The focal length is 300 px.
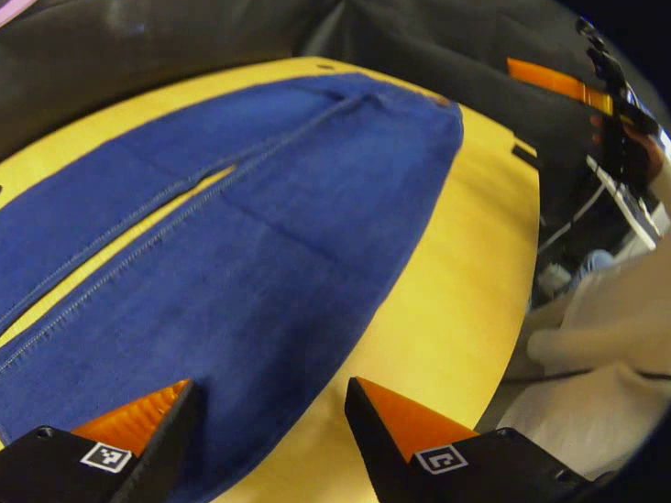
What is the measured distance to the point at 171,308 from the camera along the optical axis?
0.17m

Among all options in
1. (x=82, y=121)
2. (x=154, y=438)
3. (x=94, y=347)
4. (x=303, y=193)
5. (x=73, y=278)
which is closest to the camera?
(x=154, y=438)

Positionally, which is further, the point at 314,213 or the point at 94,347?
the point at 314,213

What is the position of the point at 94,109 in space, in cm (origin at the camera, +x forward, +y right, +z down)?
(34.7, -42.4, -32.3)

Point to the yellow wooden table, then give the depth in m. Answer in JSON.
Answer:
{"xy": [450, 300], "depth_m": 0.227}

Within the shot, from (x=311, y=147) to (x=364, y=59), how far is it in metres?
0.66

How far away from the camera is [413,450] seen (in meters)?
0.08

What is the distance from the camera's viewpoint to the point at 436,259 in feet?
0.82

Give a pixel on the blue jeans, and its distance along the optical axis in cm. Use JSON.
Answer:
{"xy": [239, 245], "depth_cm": 21.4}

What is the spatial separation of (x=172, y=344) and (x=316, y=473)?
0.421 ft

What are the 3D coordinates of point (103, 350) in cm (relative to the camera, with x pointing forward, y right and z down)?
(13.5, -14.7, 7.3)

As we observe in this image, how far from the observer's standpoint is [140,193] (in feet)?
0.79

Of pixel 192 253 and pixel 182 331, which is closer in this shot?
pixel 182 331

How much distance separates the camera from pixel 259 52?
549mm

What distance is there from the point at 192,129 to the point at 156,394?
362 millimetres

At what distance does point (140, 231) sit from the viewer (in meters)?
0.21

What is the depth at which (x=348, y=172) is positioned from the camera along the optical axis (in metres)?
0.30

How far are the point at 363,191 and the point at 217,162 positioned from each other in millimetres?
158

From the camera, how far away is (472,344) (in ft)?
0.67
